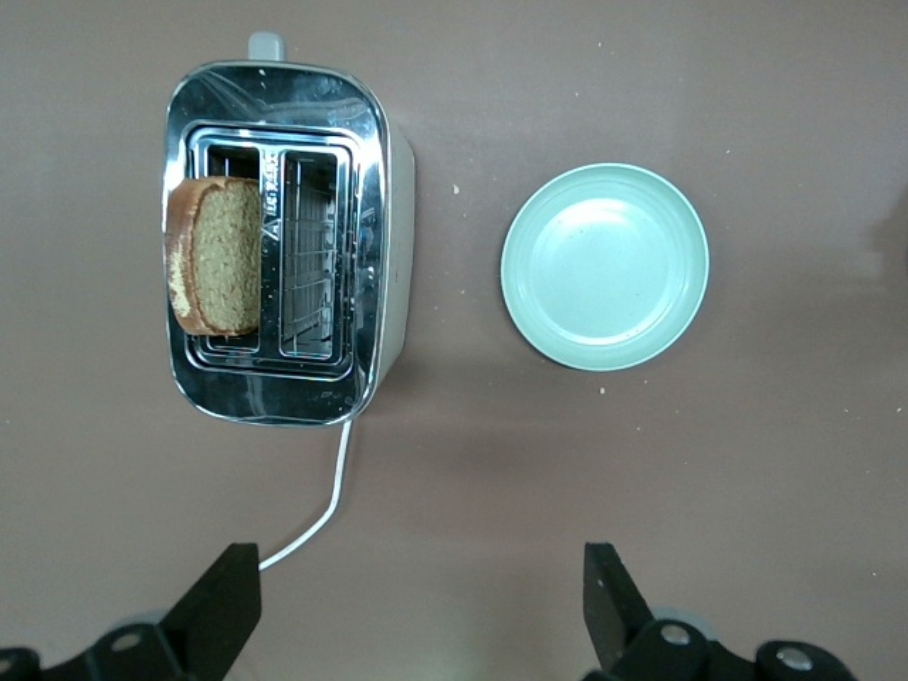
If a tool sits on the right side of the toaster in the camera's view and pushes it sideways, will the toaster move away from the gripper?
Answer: Yes.
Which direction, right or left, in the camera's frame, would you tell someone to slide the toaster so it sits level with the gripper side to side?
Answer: Right.
